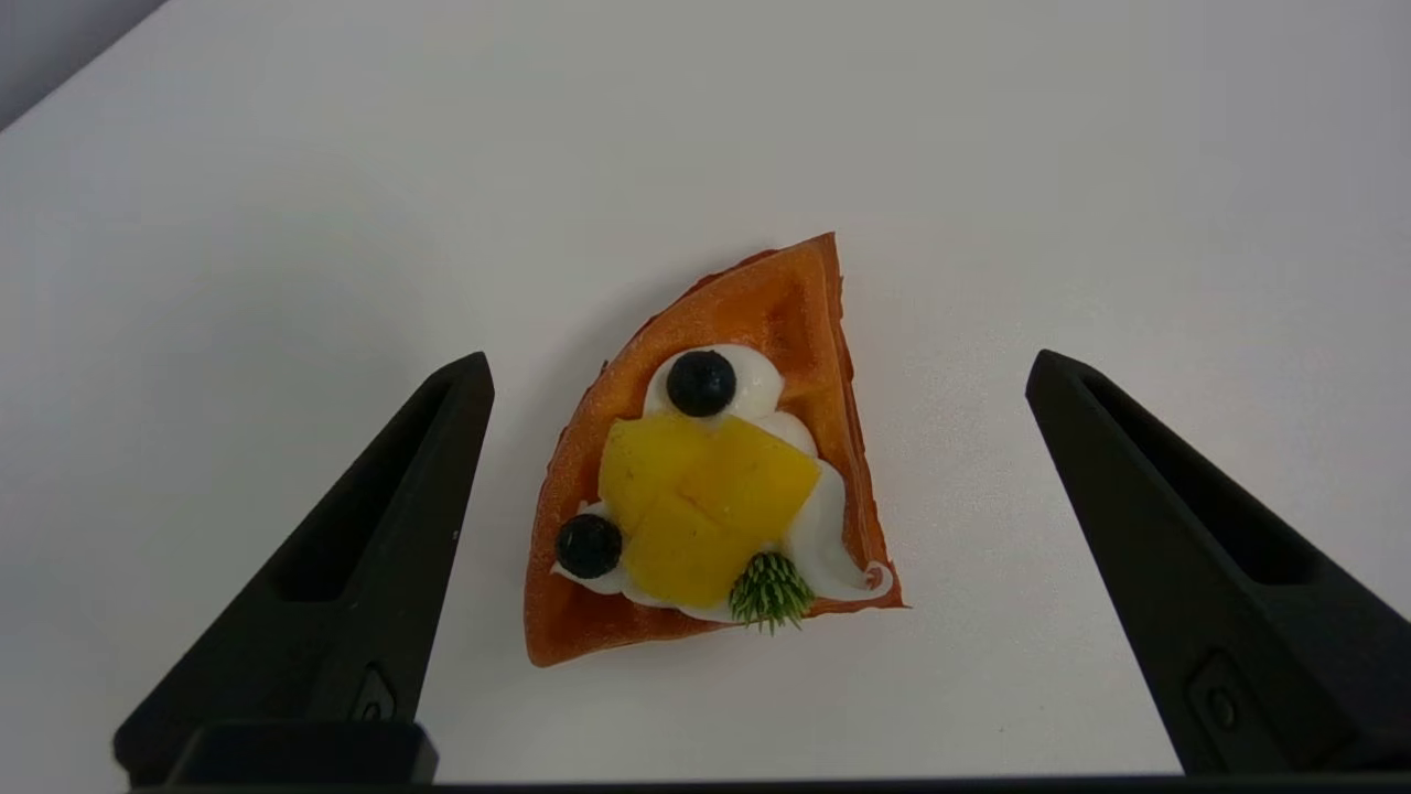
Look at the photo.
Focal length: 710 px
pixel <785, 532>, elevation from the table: 5 centimetres
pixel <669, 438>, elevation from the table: 5 centimetres
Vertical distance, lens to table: 19 centimetres
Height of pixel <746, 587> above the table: 5 centimetres
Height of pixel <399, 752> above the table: 13 centimetres
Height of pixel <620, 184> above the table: 0 centimetres
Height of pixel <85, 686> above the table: 0 centimetres
